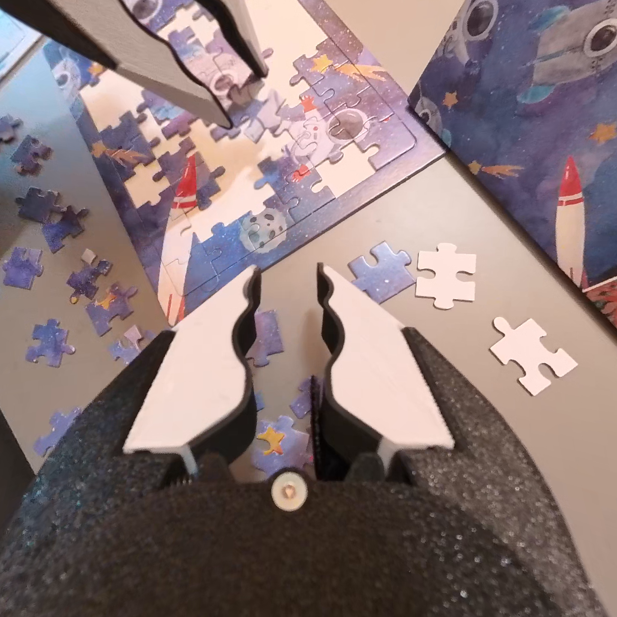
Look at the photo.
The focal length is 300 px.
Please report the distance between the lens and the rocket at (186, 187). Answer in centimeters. 21.2 cm
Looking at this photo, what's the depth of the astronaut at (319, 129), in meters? 0.203 m
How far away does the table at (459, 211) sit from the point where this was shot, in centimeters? 18.2 cm
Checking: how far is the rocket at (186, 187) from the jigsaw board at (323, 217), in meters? 0.104 m
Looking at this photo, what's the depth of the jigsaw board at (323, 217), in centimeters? 19.5 cm
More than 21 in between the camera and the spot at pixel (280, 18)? no
